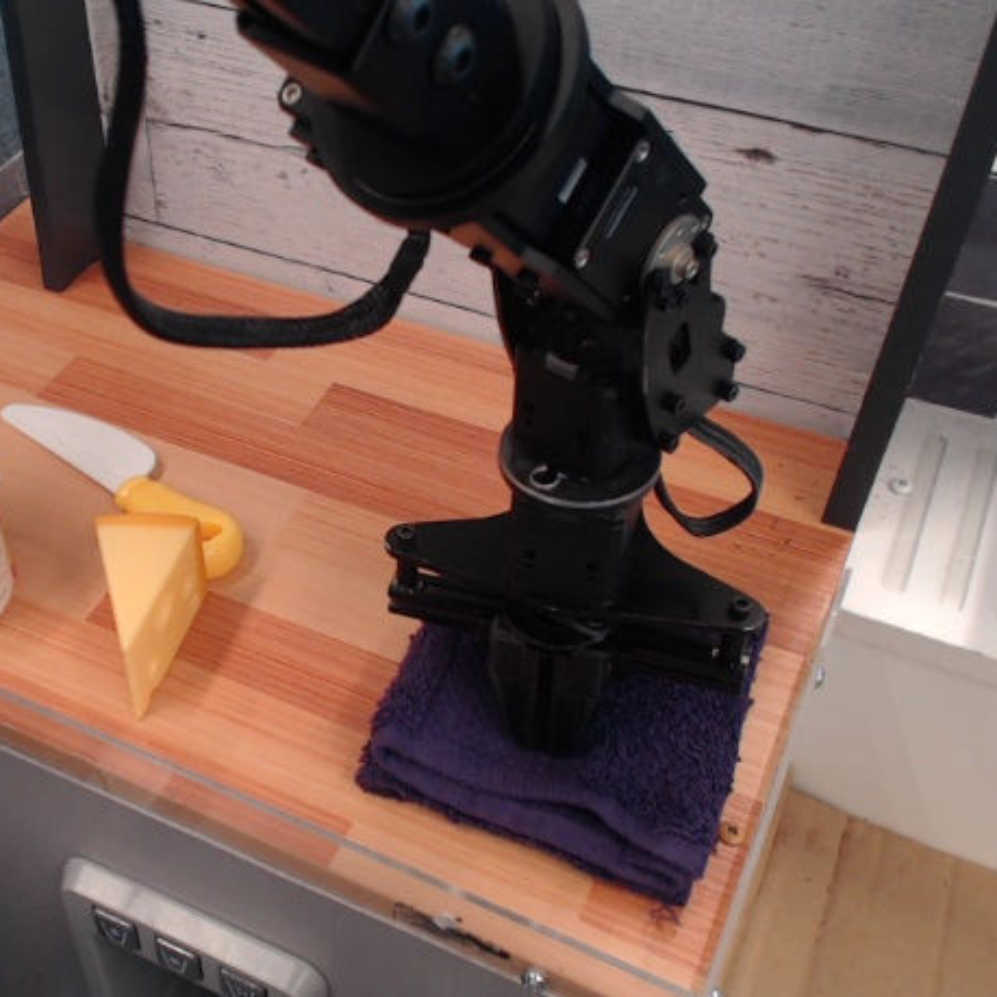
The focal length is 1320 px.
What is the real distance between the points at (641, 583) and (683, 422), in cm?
6.0
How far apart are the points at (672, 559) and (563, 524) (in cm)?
4.6
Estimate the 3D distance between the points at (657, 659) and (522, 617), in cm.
3.8
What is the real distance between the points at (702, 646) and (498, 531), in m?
0.064
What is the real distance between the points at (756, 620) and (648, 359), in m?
0.095
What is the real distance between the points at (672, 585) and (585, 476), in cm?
5.6
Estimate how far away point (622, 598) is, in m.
0.351
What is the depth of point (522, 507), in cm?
33.3
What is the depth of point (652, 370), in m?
0.285
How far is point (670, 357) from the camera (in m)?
0.287
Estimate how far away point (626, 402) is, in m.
0.301
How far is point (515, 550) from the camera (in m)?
0.344
